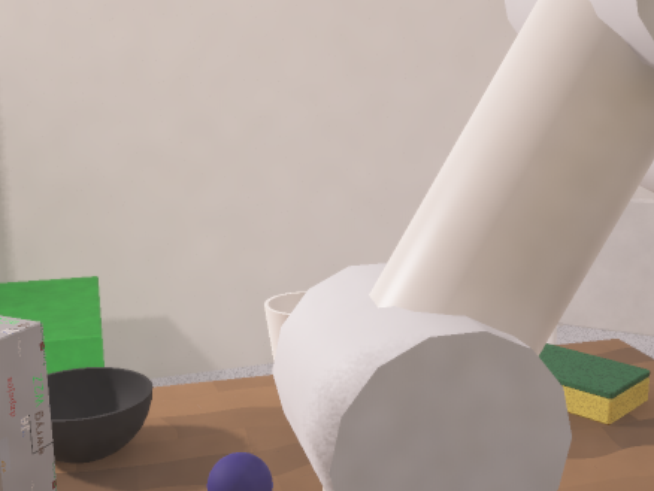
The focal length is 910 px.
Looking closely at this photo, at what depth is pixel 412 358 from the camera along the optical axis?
1.113 ft

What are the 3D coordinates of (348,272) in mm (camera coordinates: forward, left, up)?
(436, -10, -13)

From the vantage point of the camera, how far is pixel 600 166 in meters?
0.360

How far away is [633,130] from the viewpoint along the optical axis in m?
0.361

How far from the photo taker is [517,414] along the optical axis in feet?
1.170

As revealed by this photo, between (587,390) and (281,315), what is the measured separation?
0.261 meters

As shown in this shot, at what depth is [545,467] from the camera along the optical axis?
366mm

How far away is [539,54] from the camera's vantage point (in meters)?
0.369

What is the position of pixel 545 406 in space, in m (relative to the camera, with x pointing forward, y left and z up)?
(0.359, -0.088, -0.065)

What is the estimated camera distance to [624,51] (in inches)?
13.96

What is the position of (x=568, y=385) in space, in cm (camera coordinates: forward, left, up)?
(74.4, -20.0, -11.7)

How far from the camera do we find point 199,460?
67.7cm

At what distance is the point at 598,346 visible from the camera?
90.8 centimetres
